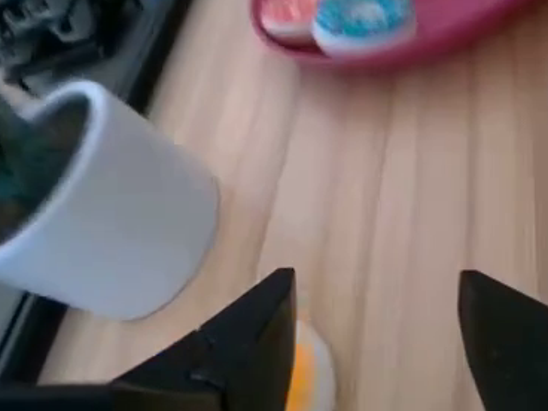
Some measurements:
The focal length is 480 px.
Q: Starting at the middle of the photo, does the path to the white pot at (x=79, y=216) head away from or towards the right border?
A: Away from.
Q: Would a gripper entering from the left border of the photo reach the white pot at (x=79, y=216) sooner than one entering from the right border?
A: Yes.
